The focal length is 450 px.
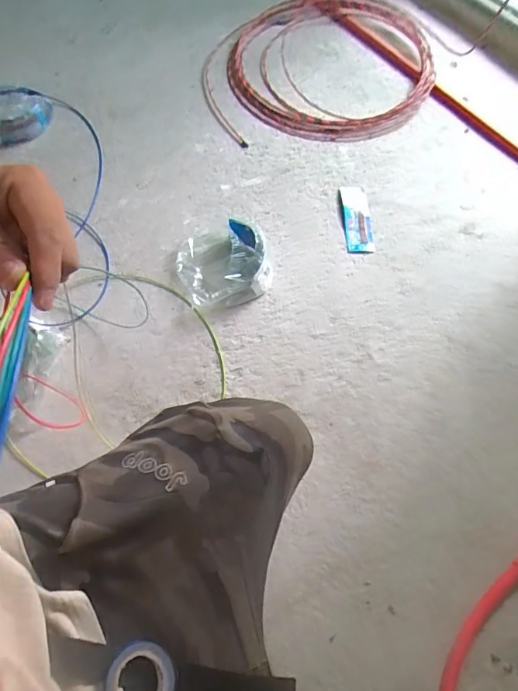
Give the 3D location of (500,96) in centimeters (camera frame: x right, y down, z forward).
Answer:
(66.5, -68.6, 126.5)

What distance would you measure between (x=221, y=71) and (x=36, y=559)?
1331mm

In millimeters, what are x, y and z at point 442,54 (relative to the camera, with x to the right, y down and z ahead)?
(525, -833, 1314)

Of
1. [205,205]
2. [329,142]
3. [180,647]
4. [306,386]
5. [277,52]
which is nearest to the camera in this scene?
[180,647]

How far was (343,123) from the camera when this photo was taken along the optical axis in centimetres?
117.7

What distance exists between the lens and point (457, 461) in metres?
0.827

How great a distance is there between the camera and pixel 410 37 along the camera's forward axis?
131.2cm

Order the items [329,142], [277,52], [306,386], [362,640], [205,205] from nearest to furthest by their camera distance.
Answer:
[362,640], [306,386], [205,205], [329,142], [277,52]

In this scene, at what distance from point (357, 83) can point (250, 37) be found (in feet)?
1.083

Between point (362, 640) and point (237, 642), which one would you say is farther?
point (362, 640)

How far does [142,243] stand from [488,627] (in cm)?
95.9

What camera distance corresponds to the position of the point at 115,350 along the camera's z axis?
891 millimetres

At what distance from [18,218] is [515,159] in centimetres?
124.7

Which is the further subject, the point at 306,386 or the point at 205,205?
the point at 205,205

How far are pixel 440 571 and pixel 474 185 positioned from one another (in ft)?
2.872

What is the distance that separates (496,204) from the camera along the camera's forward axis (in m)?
1.084

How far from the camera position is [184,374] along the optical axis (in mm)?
863

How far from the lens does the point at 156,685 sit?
0.436m

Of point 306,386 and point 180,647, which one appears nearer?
point 180,647

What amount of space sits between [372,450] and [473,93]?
104.2cm

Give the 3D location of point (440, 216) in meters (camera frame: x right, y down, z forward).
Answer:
(0.431, -0.305, 1.082)

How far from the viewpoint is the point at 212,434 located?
0.511 metres

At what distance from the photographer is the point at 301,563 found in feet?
2.425
